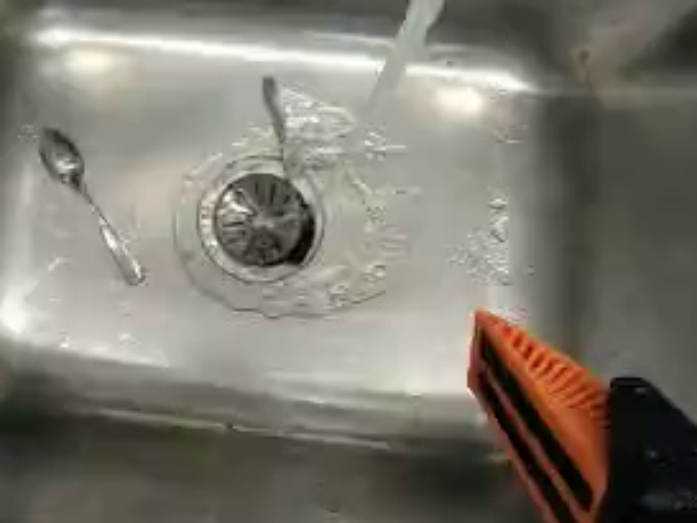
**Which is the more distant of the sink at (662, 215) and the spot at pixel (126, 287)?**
spot at pixel (126, 287)

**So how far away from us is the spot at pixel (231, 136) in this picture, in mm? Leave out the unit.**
545

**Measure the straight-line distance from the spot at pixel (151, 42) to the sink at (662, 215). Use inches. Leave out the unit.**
16.5

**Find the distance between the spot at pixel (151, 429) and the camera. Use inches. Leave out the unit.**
19.4

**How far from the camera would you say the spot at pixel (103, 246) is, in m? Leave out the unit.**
0.521

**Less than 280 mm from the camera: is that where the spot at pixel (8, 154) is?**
No

